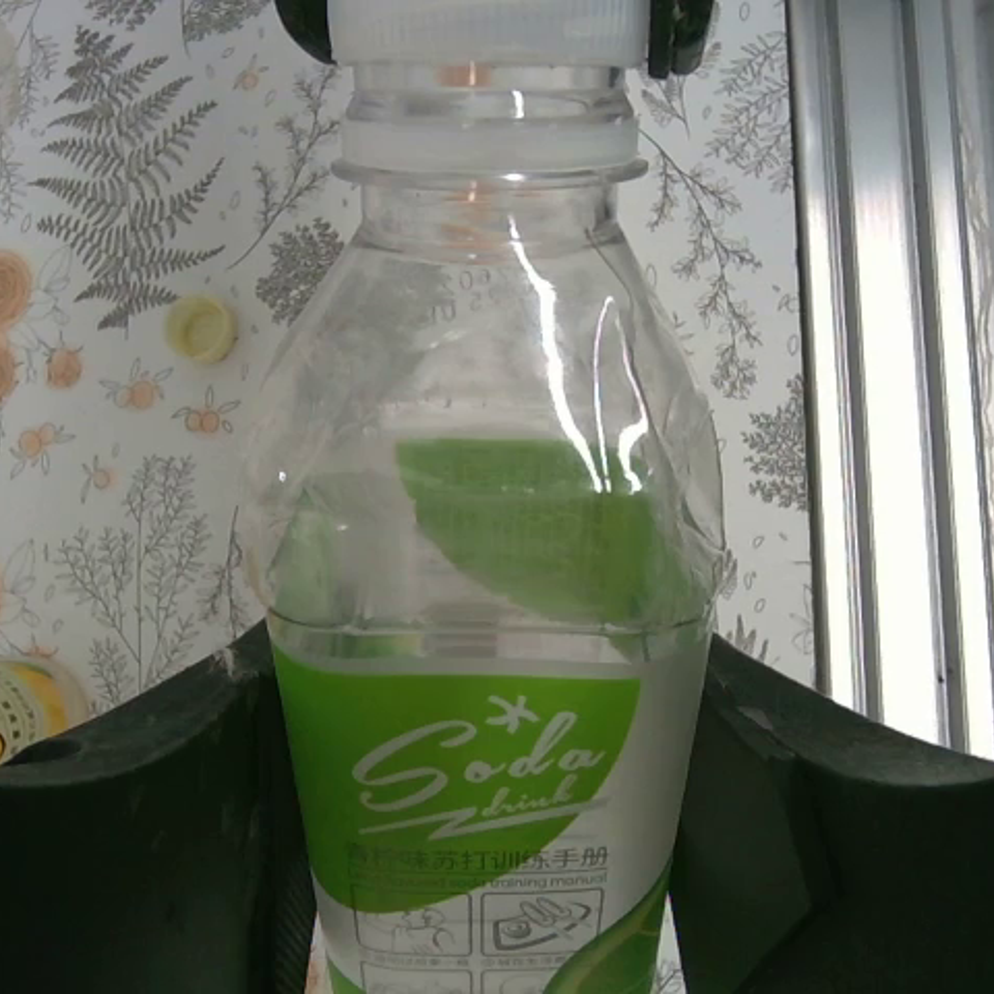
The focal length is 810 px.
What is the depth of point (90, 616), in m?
0.365
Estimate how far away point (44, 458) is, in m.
0.377
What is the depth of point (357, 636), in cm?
8.4
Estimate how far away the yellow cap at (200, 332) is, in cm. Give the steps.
Physical size ≈ 3.0 cm
Edge pixels: (200, 297), (200, 361)
Size in pixels = 361 - 297 = 64 px
Depth = focal length × physical size / size in pixels = 810 × 3.0 / 64 = 38.0 cm
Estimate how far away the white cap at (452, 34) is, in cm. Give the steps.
Physical size ≈ 2.9 cm
Edge pixels: (332, 34), (647, 34)
Size in pixels = 647 - 332 = 315 px
Depth = focal length × physical size / size in pixels = 810 × 2.9 / 315 = 7.5 cm
